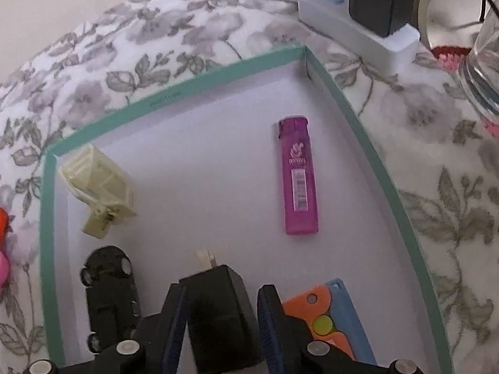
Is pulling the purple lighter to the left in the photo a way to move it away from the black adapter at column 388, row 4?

Yes

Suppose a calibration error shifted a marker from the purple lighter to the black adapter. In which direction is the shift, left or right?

Right

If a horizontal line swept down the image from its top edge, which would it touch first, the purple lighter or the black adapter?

The black adapter

